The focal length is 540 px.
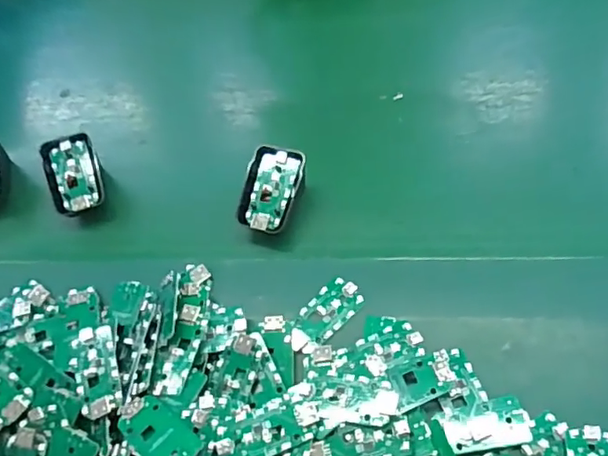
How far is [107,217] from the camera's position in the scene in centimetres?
50.3

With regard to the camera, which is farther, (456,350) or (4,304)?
(4,304)

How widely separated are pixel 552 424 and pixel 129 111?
46.8 centimetres

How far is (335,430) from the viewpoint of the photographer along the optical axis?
33.5cm

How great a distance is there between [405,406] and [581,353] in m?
0.13

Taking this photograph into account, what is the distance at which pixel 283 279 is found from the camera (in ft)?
1.41

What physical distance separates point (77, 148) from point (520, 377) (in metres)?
0.41

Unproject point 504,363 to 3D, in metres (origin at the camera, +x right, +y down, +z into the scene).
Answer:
(0.140, 0.094, 0.360)

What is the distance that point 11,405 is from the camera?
0.37 metres

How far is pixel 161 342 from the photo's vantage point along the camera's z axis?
384mm

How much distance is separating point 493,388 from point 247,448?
0.17 metres

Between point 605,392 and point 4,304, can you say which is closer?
point 605,392

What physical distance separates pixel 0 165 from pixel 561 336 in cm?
49.6

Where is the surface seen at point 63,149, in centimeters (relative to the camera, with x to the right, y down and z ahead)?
(-20.4, -6.5, 49.2)

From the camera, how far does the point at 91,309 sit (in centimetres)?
41.4

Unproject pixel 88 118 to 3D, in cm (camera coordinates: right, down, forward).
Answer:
(-20.9, -10.4, 56.5)

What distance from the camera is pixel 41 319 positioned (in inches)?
16.43

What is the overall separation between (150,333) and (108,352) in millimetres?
30

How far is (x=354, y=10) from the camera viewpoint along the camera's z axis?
0.67 meters

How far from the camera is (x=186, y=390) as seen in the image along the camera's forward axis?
365 mm
